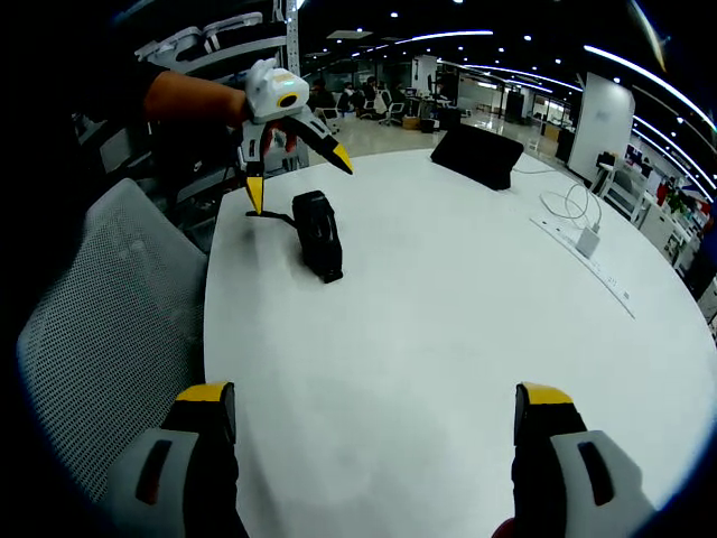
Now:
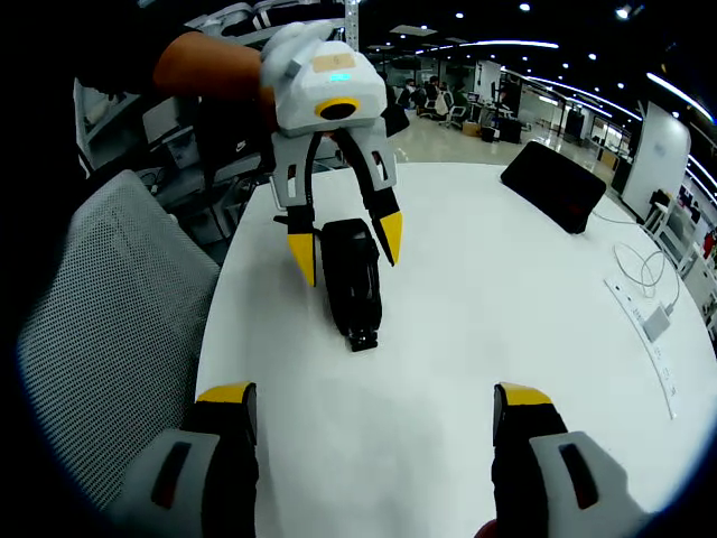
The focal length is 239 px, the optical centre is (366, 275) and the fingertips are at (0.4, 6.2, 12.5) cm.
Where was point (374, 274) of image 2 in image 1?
[333, 223]
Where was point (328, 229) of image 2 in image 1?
[296, 199]
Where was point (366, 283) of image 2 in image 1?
[328, 227]
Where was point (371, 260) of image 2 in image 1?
[329, 212]
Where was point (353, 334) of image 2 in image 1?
[323, 271]
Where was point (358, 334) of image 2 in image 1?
[327, 270]
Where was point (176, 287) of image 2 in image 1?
[171, 279]
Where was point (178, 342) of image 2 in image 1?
[176, 331]
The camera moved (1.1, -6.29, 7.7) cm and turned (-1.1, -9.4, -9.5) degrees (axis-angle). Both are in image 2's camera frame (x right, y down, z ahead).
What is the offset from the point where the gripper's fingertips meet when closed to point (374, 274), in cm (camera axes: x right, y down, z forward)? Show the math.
In image 1: (333, 223)
Lens distortion: small
Corrected for the turn = (333, 223) rotated by (1.1, 9.4, 9.5) degrees = (382, 217)
Parallax in y = 217 - 274 = -57 px
Pixels from centre = 217 - 275 = -58 px
Depth = (focal length · move down - pixels from centre · move ahead) / parallax = (239 · (-6.29) - (-58) · 7.7) / (-57) = (-1503.31 - (-446.6)) / (-57) = -1056.71 / (-57) = 18.5 cm
Right of the camera = (x - centre x) · depth / focal length = (374 - 366) · 18.5 / 239 = 0.6 cm
Down from the camera = (y - centre y) · depth / focal length = (274 - 275) · 18.5 / 239 = -0.1 cm
Offset = (right, down, depth) - fingertips = (0.6, -0.1, 18.5) - (0.4, 6.2, 12.5) = (0.2, -6.3, 6.0) cm
Between the fingers? no
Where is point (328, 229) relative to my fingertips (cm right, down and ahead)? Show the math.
In image 1: (296, 199)
Lens distortion: too large to triangulate
Depth by eye ≈ 19.1 cm
Right of the camera = (x - centre x) · depth / focal length = (328 - 366) · 19.1 / 239 = -3.0 cm
Down from the camera = (y - centre y) · depth / focal length = (229 - 275) · 19.1 / 239 = -3.7 cm
Offset = (right, down, depth) - fingertips = (-3.0, -3.7, 19.1) - (0.4, 6.2, 12.5) = (-3.4, -9.9, 6.6) cm
Between the fingers? no
